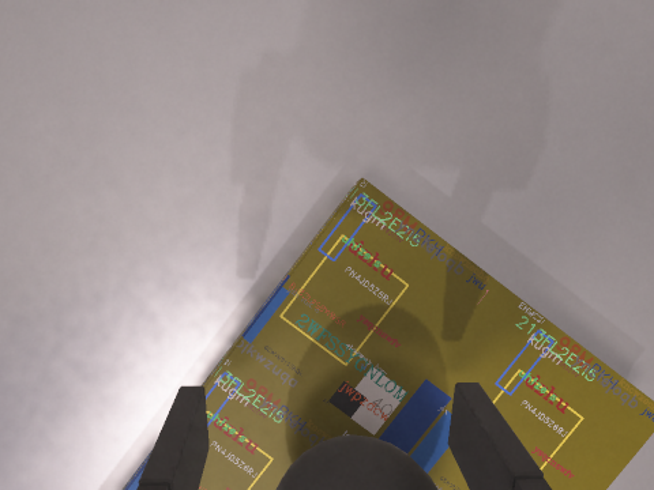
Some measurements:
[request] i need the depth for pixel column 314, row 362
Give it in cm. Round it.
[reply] about 15 cm
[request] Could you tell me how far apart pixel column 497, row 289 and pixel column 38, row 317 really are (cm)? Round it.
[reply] about 18 cm
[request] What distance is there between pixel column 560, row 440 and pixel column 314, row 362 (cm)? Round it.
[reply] about 10 cm
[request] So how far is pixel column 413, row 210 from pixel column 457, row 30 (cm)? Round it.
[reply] about 7 cm
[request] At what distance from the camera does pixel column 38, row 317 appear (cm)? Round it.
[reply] about 16 cm
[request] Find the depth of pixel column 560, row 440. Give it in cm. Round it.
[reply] about 16 cm
